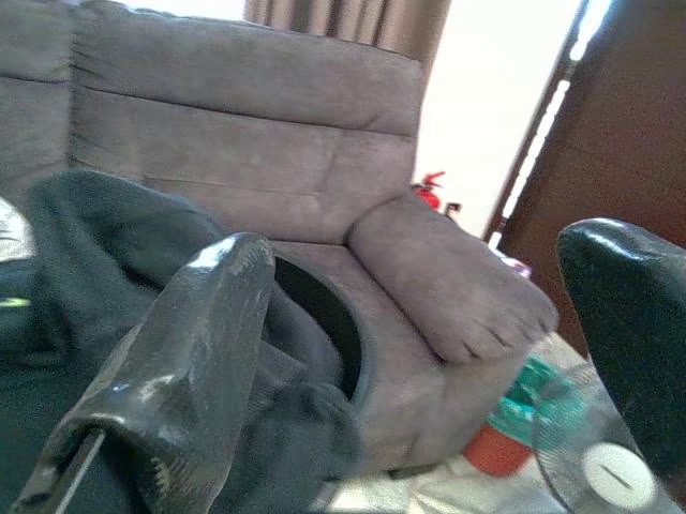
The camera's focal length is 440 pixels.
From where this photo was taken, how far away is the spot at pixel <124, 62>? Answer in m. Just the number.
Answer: 0.932
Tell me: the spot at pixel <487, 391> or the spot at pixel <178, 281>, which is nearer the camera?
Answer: spot at pixel <178, 281>
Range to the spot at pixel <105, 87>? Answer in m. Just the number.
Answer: 0.932
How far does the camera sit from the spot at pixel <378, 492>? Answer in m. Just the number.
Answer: 1.030
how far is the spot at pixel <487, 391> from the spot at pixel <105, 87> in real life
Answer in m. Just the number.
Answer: 1.068
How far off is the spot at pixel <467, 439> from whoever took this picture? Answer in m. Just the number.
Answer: 1.056
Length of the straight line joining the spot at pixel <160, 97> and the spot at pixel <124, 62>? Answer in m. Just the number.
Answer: 0.098
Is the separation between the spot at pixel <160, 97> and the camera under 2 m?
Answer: Yes.
